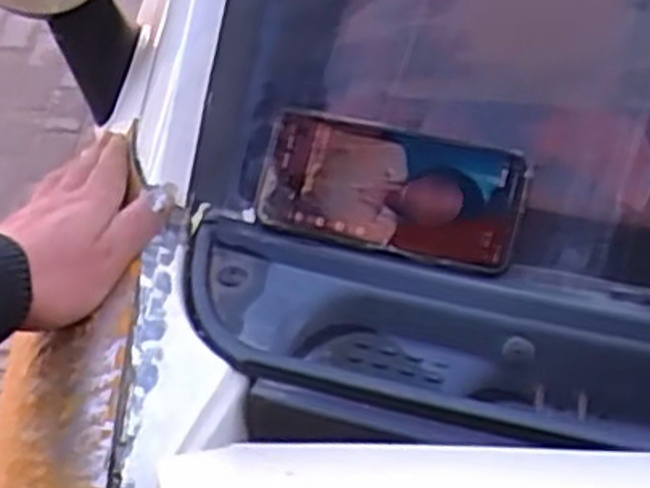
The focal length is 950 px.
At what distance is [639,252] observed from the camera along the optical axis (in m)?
0.549

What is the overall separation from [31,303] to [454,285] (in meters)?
0.243

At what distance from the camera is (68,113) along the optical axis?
8.034ft

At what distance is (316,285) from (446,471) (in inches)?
6.37

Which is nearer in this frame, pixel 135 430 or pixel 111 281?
pixel 135 430

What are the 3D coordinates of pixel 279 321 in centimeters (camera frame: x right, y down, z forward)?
(-2.6, 4.5, 55.1)

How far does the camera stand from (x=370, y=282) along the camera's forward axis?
572 mm

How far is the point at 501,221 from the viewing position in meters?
0.555

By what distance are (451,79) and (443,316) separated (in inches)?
35.96

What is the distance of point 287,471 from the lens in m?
0.472

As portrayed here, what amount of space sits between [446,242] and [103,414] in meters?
0.219

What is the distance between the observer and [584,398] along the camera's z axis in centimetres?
53.6

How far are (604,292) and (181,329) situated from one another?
0.245 meters

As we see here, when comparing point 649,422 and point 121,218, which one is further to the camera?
point 121,218

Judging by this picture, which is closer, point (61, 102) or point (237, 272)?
point (237, 272)

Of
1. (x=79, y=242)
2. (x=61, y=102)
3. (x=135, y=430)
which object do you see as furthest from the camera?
(x=61, y=102)

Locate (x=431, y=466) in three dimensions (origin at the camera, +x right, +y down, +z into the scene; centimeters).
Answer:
(5.2, 10.9, 46.0)

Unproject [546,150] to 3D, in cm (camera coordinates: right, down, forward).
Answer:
(29.7, -12.5, 128.3)

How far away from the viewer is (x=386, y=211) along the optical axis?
22.58 inches

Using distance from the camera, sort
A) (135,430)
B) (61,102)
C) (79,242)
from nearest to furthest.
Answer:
(135,430), (79,242), (61,102)

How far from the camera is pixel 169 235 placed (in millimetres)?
606

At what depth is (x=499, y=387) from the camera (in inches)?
21.51

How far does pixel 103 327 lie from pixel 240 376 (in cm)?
8.7
